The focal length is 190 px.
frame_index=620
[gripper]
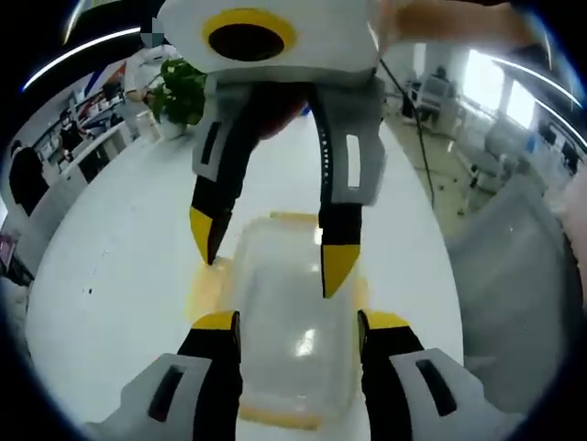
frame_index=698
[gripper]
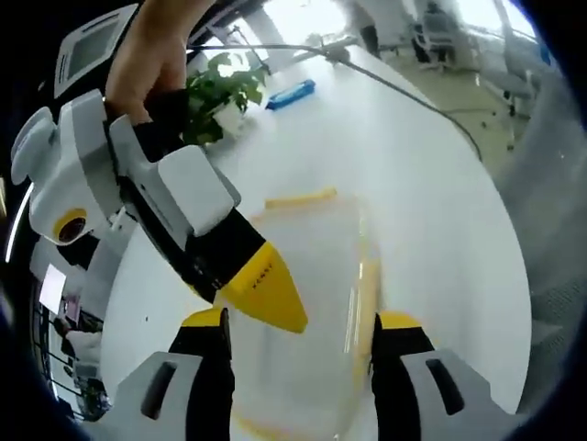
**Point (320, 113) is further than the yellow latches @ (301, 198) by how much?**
0.134 metres

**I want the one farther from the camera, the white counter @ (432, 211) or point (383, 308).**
The white counter @ (432, 211)

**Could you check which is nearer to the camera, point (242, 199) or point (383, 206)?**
Point (383, 206)

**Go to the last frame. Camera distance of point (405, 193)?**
0.193 metres

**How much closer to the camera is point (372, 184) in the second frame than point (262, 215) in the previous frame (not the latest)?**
0.068 metres

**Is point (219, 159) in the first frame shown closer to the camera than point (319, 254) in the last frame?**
Yes

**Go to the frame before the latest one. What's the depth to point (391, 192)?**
0.322 metres

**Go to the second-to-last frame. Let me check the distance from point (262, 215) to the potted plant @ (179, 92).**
0.438 metres

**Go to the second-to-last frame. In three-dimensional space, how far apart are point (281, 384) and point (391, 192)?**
0.333 metres

